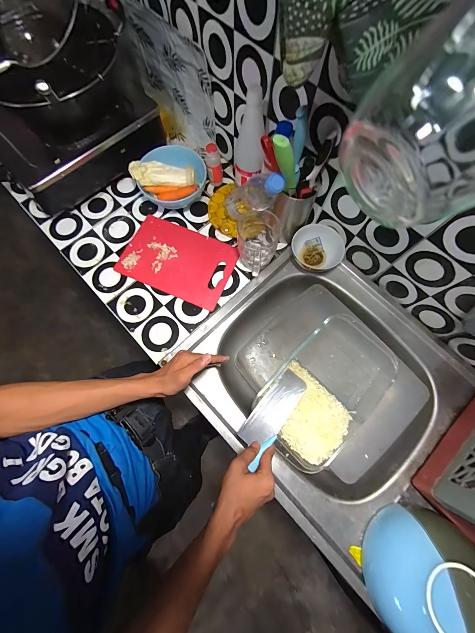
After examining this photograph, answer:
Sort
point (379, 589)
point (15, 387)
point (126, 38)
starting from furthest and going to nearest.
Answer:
point (126, 38) → point (379, 589) → point (15, 387)

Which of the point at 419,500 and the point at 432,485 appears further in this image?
the point at 419,500

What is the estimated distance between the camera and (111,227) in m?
0.653

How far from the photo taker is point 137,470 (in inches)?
15.08

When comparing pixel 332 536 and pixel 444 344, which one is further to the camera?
pixel 444 344

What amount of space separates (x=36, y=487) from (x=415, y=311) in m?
0.710

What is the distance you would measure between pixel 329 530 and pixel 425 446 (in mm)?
255

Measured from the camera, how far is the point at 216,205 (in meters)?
0.659

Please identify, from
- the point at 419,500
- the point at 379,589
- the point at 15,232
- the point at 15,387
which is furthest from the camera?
the point at 15,232

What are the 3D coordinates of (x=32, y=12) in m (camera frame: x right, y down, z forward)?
(-0.402, -0.597, 0.492)

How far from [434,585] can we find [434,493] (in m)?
0.119

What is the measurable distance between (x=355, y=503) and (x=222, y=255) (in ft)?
1.982

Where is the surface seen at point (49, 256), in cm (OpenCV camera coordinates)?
(-106.8, -34.3, 142.8)

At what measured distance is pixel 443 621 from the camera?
344 mm

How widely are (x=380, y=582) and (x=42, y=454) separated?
57.6 cm

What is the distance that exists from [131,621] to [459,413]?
0.642 metres

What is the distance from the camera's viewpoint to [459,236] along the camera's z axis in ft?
1.290

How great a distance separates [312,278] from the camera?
619 millimetres

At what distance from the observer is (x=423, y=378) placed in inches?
21.34

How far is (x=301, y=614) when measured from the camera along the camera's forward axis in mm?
1006

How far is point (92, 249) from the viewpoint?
0.639m

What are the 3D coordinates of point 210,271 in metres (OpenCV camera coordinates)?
(-0.068, -0.113, 0.621)

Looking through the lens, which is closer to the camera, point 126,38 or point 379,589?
point 379,589
